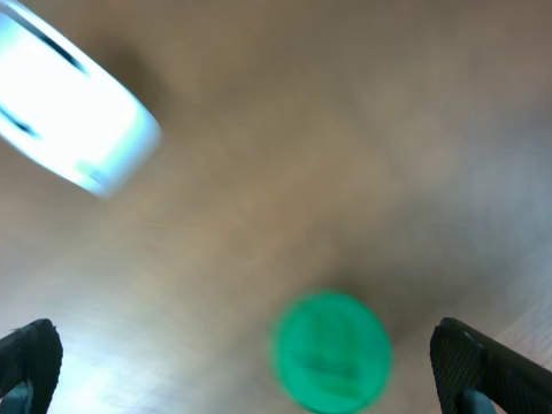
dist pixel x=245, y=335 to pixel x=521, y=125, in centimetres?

26.2

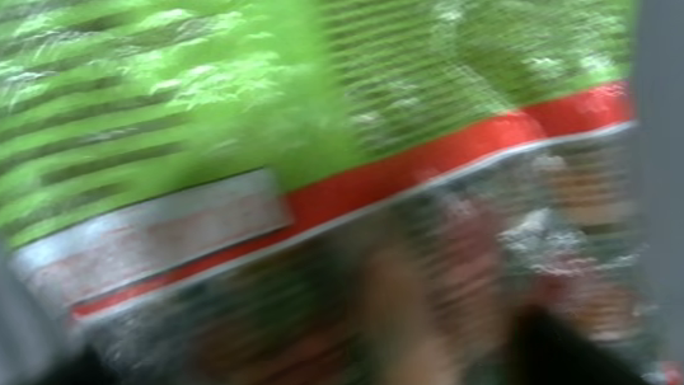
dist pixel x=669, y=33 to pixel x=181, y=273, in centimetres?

15.8

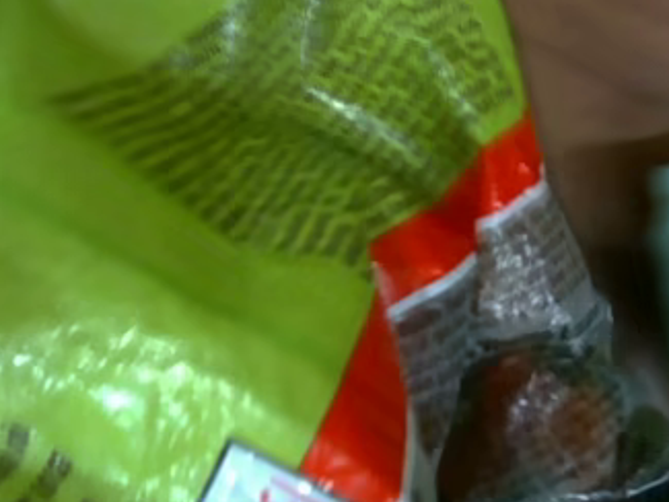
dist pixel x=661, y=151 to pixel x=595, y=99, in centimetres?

1.4

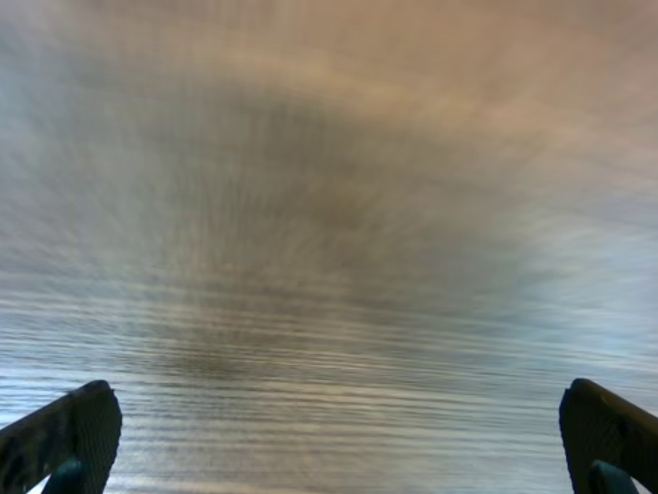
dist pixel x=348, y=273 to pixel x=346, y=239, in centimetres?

1.1

